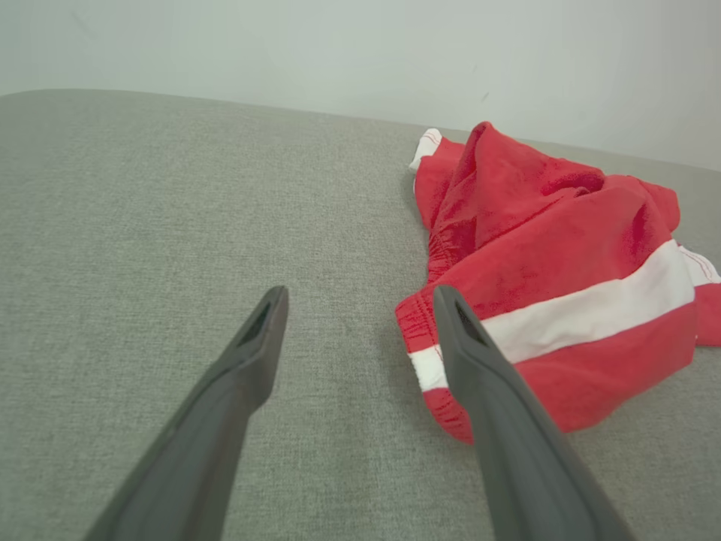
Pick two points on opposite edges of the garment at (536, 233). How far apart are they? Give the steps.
Physical size ≈ 15.5 cm
Opposite edges: (487, 123), (615, 407)
Apparent size = √((615 - 487)² + (407 - 123)²) = 312 px
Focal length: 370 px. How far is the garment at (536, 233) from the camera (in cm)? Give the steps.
Distance from the camera = focal length · physical size / apparent size = 370 · 15.5 / 312 = 18.4 cm
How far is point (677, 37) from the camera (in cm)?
51.9
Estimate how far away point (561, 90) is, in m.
0.559
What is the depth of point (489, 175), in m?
0.192
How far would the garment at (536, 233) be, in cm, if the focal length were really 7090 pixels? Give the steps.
Distance from the camera = focal length · physical size / apparent size = 7090 · 15.5 / 312 = 352.2 cm
